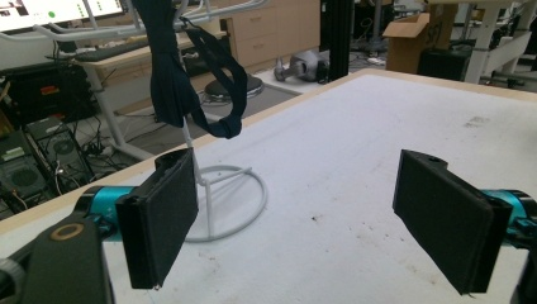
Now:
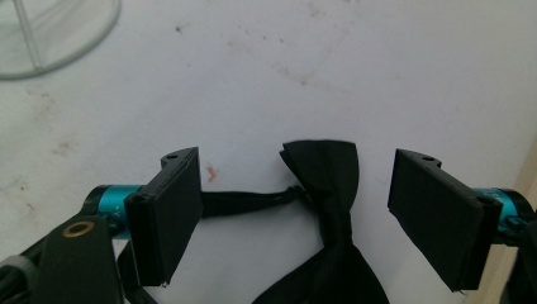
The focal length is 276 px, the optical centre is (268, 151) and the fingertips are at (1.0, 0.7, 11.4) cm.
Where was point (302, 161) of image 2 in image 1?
out of view
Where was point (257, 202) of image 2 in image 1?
out of view
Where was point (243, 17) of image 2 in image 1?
[365, 215]
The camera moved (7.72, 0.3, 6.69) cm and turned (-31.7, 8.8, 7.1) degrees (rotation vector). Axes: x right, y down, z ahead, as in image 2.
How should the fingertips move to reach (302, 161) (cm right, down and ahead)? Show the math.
Match in image 1: out of view, so can't triangulate
Depth ≈ 15.7 cm
Right of the camera = (x - centre x) * depth / focal length = (302 - 268) * 15.7 / 276 = 1.9 cm
Down from the camera = (y - centre y) * depth / focal length = (161 - 151) * 15.7 / 276 = 0.6 cm
Offset = (right, down, depth) - fingertips = (1.9, 0.6, 15.7) - (1.0, 0.7, 11.4) = (0.9, -0.1, 4.3) cm
Between the fingers? no
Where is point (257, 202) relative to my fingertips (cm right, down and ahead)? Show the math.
Match in image 1: out of view, so can't triangulate
Depth ≈ 15.6 cm
Right of the camera = (x - centre x) * depth / focal length = (257 - 268) * 15.6 / 276 = -0.6 cm
Down from the camera = (y - centre y) * depth / focal length = (202 - 151) * 15.6 / 276 = 2.9 cm
Offset = (right, down, depth) - fingertips = (-0.6, 2.9, 15.6) - (1.0, 0.7, 11.4) = (-1.6, 2.2, 4.2) cm
Between the fingers? no
